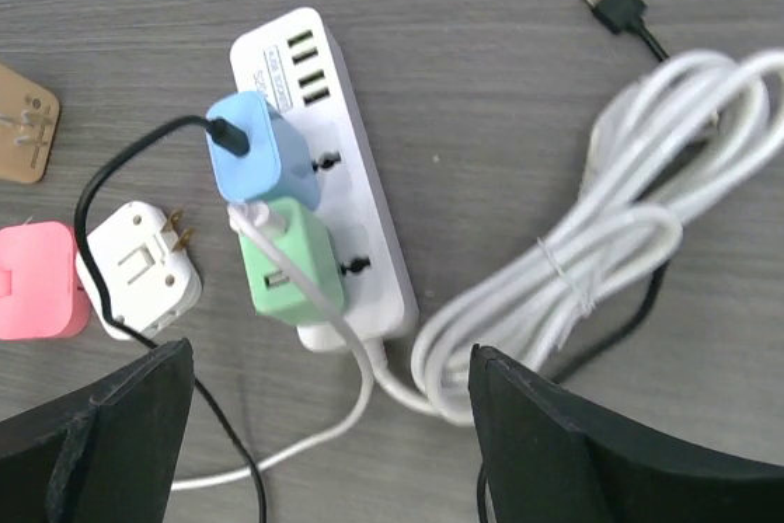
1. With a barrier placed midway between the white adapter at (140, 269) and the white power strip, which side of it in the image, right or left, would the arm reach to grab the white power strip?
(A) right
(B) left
A
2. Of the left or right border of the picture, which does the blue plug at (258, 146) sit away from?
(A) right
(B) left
A
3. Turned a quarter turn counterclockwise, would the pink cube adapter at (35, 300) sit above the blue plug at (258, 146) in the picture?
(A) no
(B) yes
A
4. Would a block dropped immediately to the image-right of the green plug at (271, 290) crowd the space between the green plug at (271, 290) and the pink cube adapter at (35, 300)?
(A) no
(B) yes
A
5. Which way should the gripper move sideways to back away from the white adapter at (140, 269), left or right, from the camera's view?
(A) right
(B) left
A
